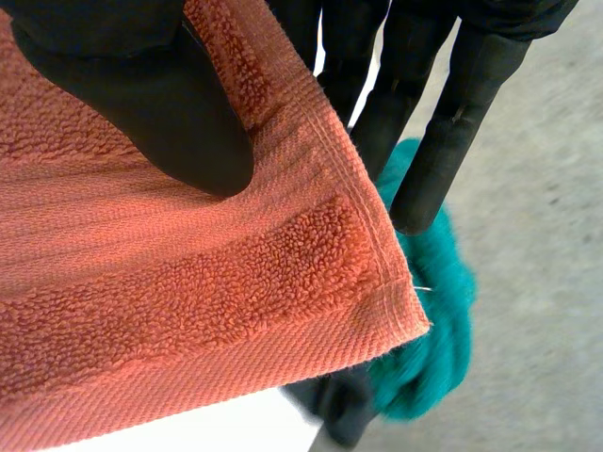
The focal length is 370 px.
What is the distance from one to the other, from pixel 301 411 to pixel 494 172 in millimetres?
480

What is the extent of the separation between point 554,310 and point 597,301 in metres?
0.061

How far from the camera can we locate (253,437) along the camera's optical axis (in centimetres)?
24.1

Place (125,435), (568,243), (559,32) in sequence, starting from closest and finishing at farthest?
1. (125,435)
2. (559,32)
3. (568,243)

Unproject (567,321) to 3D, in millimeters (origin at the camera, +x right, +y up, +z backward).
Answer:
(450, -165, -614)

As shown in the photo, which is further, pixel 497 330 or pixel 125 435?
pixel 497 330

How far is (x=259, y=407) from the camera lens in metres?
0.249

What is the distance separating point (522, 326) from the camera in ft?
2.142

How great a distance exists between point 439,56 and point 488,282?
39.0 centimetres

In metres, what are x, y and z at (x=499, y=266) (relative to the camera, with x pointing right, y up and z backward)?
(0.345, -0.074, -0.631)

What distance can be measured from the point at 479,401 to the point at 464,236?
37.4 centimetres

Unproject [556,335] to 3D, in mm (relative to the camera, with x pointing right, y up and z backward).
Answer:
(444, -194, -632)

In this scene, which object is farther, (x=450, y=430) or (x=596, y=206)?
(x=450, y=430)

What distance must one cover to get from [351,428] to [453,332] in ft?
0.308

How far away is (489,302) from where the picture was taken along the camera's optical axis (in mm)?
665

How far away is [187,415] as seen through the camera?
0.202 metres

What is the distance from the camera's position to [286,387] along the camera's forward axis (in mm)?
260

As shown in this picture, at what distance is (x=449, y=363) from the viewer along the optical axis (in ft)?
0.812

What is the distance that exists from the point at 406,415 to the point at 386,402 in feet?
0.052

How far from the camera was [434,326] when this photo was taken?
24.4 centimetres

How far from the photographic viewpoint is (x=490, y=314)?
2.206 feet

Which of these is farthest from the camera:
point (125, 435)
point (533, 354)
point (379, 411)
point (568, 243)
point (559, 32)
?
point (533, 354)

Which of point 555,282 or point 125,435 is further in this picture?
point 555,282
